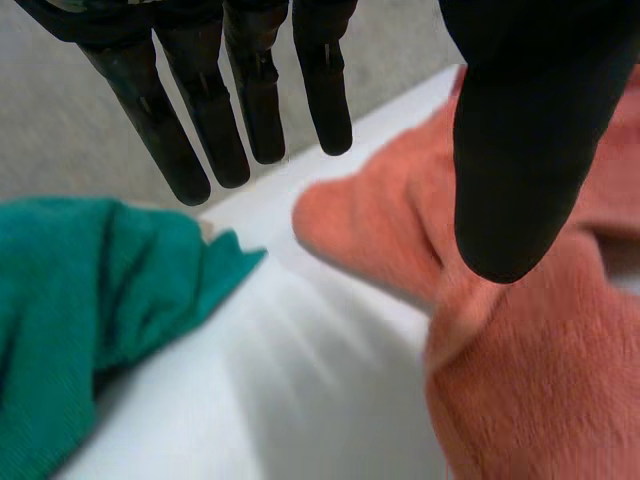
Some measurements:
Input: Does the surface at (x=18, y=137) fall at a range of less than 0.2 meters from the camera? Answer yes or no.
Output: No.
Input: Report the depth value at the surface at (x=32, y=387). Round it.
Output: The depth is 23 centimeters.
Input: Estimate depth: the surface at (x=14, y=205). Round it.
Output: 31 centimeters or so.
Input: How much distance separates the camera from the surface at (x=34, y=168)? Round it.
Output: Roughly 58 centimeters.
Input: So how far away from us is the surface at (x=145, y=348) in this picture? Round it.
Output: Approximately 30 centimeters.
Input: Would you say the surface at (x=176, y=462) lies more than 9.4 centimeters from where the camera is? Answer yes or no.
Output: Yes.
